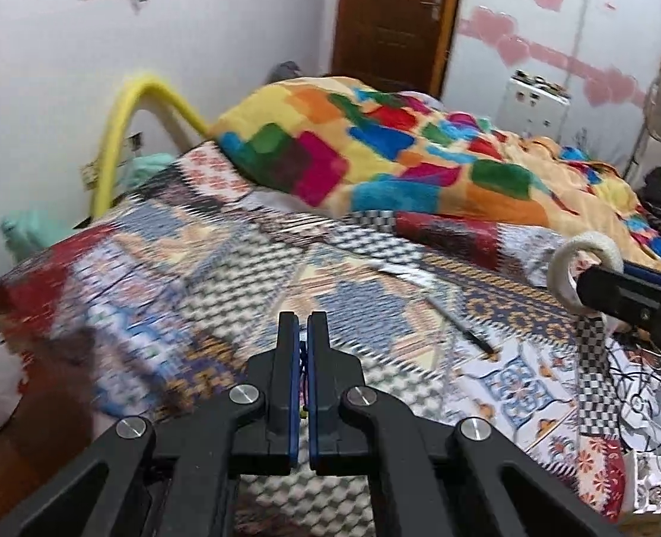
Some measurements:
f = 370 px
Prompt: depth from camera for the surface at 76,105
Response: It's 0.891m away.

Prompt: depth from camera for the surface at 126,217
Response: It's 0.512m away.

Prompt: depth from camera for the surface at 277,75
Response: It's 2.040m away.

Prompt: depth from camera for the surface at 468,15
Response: It's 1.652m away.

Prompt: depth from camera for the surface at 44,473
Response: It's 0.559m away.

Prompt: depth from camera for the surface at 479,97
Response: It's 1.935m away.

